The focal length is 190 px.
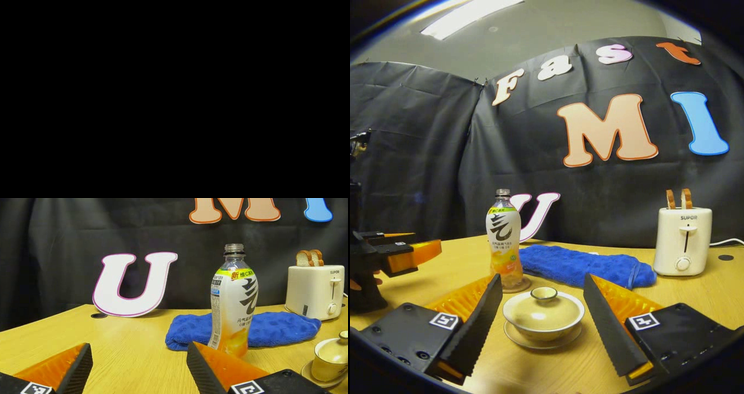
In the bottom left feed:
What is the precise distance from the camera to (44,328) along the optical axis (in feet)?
1.360

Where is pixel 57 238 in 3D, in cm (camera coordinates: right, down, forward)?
(-46.6, -25.0, 60.2)

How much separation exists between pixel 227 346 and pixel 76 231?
700 mm

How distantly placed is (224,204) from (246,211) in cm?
8.5

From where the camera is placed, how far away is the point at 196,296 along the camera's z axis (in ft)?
2.202

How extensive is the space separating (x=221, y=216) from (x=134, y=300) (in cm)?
44.0

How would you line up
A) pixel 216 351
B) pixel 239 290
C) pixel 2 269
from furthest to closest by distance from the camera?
pixel 2 269 → pixel 239 290 → pixel 216 351

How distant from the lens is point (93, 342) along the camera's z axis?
36.3 centimetres

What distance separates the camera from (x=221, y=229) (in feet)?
1.875

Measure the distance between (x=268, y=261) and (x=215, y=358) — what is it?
580 millimetres

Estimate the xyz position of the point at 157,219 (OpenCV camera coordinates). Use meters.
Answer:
(-0.052, -0.311, 0.608)

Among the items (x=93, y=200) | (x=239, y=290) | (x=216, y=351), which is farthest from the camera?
(x=93, y=200)

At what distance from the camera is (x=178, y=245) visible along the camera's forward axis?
62.5 centimetres

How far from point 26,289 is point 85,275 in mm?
266

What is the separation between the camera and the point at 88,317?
1.820ft

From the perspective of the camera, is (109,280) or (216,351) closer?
(216,351)

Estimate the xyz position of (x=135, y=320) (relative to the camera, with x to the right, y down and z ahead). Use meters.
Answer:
(-0.115, 0.087, 0.559)

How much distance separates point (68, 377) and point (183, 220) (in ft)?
2.042

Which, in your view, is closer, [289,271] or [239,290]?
[239,290]

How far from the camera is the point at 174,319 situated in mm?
504

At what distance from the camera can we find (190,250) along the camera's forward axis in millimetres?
622

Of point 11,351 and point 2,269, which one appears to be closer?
point 11,351

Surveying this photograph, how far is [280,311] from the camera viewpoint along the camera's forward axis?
1.412 ft
